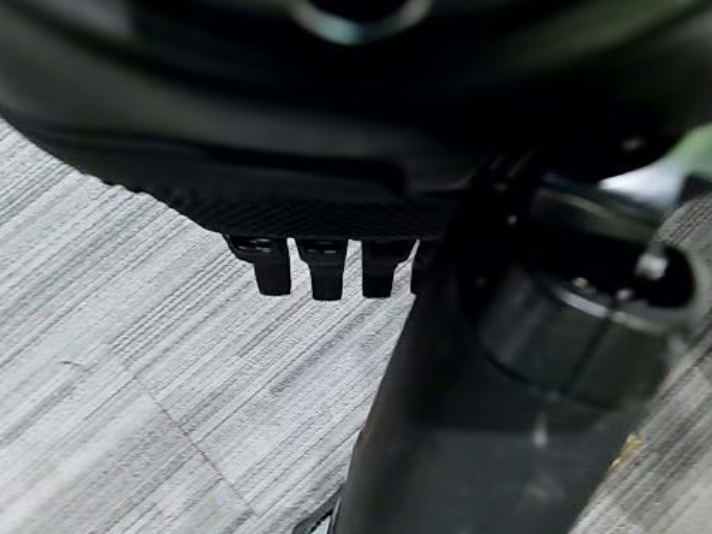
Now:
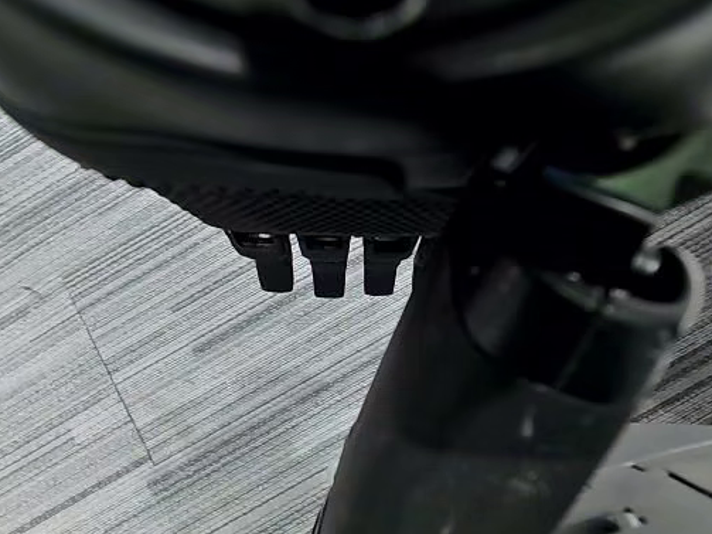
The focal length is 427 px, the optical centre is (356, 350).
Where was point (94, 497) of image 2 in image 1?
out of view
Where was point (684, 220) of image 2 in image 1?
hidden
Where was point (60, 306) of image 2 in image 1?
[111, 375]
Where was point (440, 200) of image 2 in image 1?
on the gripper
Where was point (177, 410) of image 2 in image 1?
[269, 455]
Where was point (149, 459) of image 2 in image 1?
[251, 513]
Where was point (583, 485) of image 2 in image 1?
on the gripper
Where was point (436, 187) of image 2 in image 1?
on the gripper
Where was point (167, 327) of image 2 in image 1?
[238, 374]
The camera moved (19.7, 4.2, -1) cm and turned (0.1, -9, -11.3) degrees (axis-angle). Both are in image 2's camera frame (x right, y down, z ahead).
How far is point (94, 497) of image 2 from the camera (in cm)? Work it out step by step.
In image 1: out of view, so can't triangulate
Depth by eye ≈ 58.9 cm
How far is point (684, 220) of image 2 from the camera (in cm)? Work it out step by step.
In image 1: hidden, so can't triangulate
Depth by eye ≈ 56.3 cm
